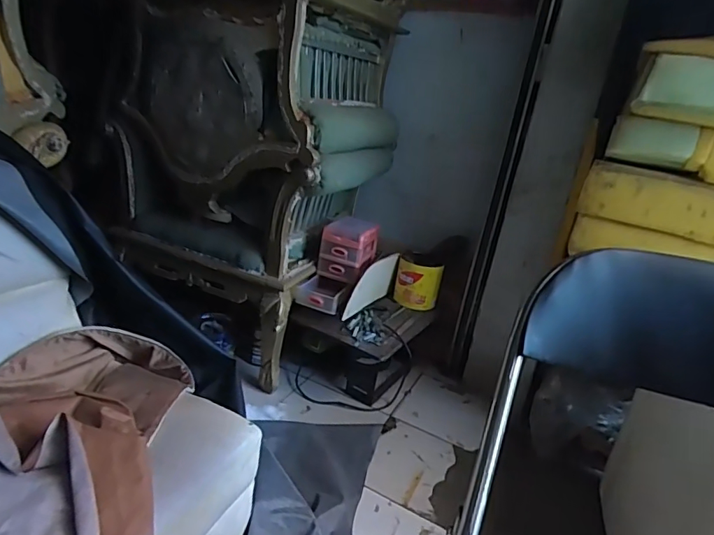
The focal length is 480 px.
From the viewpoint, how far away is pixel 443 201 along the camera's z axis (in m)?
1.648

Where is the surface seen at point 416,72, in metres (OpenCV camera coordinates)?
(0.195, -0.646, 1.607)

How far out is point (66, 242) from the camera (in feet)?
3.184

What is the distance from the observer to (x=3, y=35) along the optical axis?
1148 millimetres

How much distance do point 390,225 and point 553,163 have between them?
0.557 meters

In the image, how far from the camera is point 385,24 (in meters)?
1.496

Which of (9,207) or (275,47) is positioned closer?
(9,207)

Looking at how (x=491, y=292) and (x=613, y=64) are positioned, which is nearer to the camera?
(x=613, y=64)

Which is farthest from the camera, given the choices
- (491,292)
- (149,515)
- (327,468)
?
(491,292)

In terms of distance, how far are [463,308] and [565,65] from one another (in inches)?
30.30

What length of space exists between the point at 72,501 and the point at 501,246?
126.2 centimetres

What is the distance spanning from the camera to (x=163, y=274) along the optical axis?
150.5 centimetres

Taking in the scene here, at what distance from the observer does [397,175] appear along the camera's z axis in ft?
5.514

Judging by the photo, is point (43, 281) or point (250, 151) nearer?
point (43, 281)

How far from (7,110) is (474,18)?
1.343 meters

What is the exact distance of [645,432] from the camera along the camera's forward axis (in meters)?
1.072

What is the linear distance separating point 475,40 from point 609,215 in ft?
2.382

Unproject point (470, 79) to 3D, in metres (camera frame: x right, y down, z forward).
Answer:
(0.365, -0.610, 1.580)

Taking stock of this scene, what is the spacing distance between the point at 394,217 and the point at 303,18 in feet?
2.411

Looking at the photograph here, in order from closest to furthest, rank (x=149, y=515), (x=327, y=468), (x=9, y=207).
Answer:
(x=149, y=515), (x=9, y=207), (x=327, y=468)

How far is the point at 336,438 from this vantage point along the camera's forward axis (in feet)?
4.351

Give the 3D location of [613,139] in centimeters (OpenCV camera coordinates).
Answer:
(60.1, -30.1, 115.9)

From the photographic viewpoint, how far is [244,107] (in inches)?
49.23
